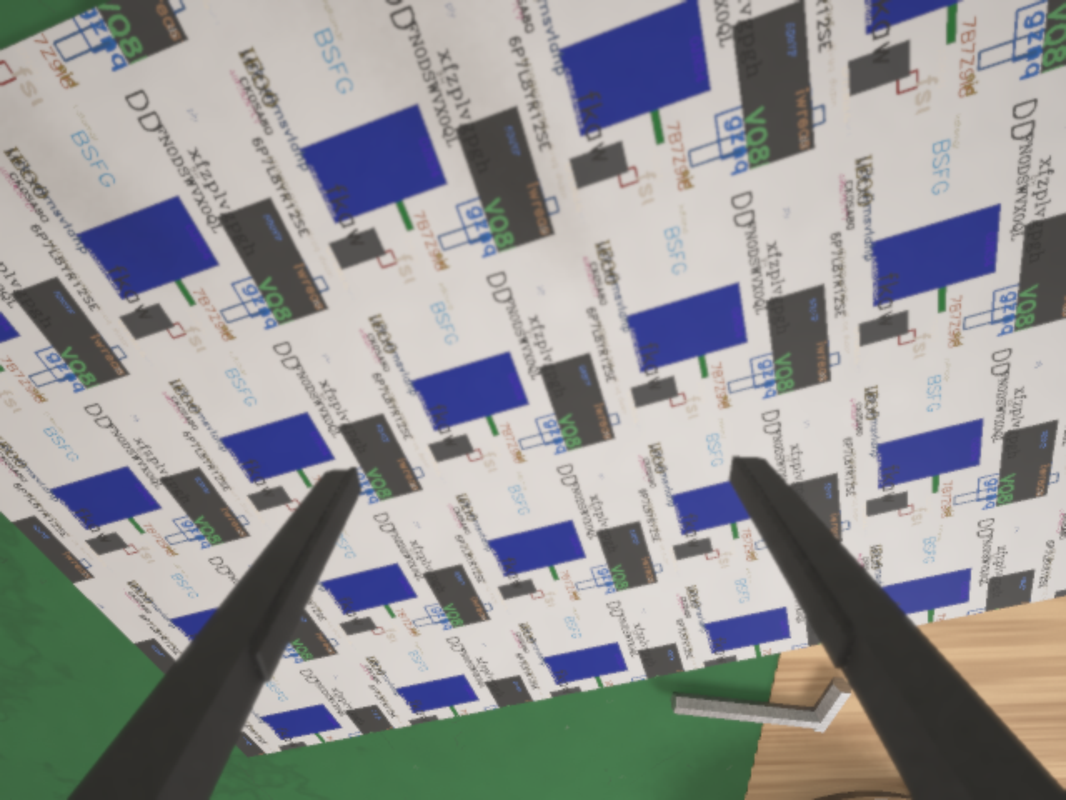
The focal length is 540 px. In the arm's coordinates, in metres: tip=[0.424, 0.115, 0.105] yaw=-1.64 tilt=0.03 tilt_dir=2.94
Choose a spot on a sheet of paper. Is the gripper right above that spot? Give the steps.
Sheet of paper: at (532, 324)
Spot straight below the gripper: (542, 411)
Error right in the picture ≈ -0.002 m
Error up in the picture ≈ 0.022 m
Picture right, in the arm's axes = (cos(yaw), sin(yaw)) = (cos(-1.64), sin(-1.64)) = (-0.069, -0.998)
Picture up, in the arm's axes = (-sin(yaw), cos(yaw)) = (0.998, -0.069)
Move = error right * picture right + error up * picture up = -0.002 * (-0.069, -0.998) + 0.022 * (0.998, -0.069) = (0.022, 0.000) m
Target = tip + move = (0.424, 0.115) + (0.022, 0.000) = (0.446, 0.115) m
Distance to move = sqrt(0.022^2 + 0.000^2) = 0.022 m
Lined up (within 0.02 m)? 0.022 >= 0.02, so no
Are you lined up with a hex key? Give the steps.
Hex key: at (767, 709)
Spot straight below the gripper: (542, 411)
Error right in the picture ≈ 0.072 m
Error up in the picture ≈ -0.117 m
Picture right, in the arm's axes = (cos(yaw), sin(yaw)) = (cos(-1.64), sin(-1.64)) = (-0.069, -0.998)
Picture up, in the arm's axes = (-sin(yaw), cos(yaw)) = (0.998, -0.069)
Move = error right * picture right + error up * picture up = 0.072 * (-0.069, -0.998) + (-0.117) * (0.998, -0.069) = (-0.122, -0.064) m
Target = tip + move = (0.424, 0.115) + (-0.122, -0.064) = (0.302, 0.051) m
Distance to move = sqrt((-0.122)^2 + (-0.064)^2) = 0.138 m
Lined up (within 0.02 m)? 0.138 >= 0.02, so no
